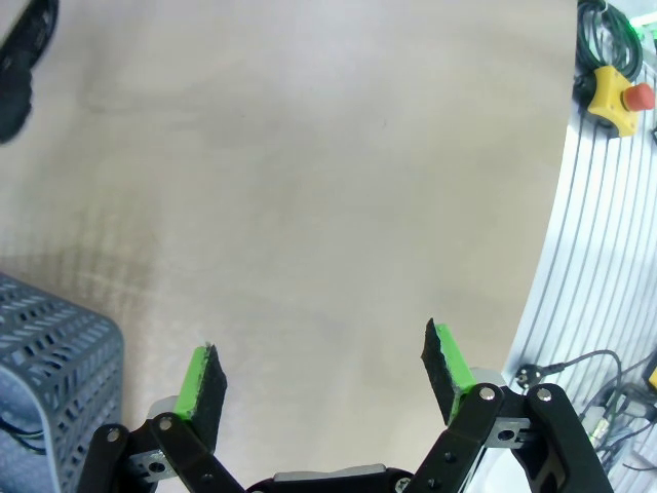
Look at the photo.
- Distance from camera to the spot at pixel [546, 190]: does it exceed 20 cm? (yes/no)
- yes
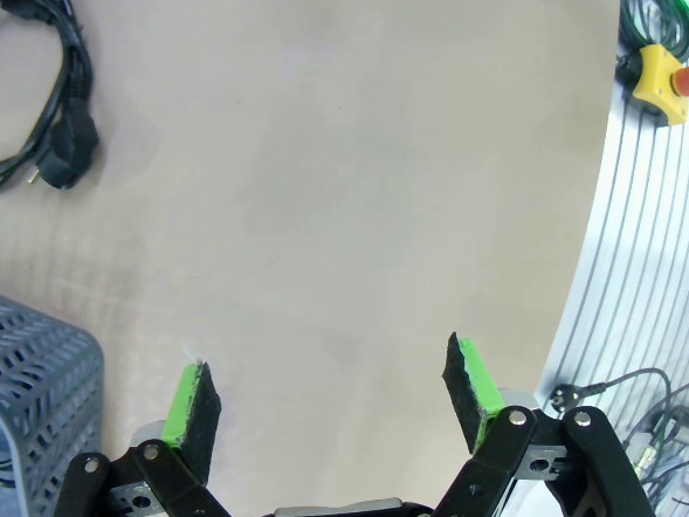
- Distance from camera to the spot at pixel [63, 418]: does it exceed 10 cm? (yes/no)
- yes
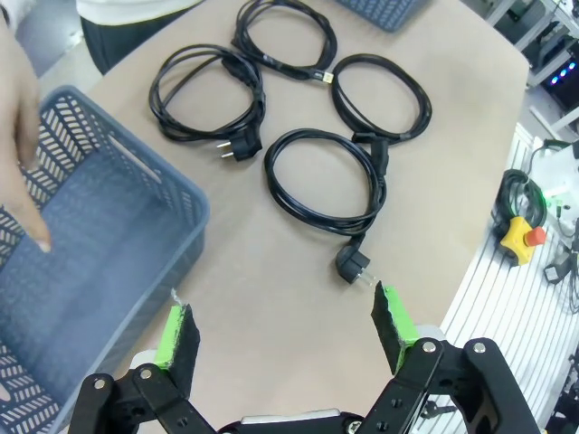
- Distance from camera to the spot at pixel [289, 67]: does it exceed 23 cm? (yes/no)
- yes
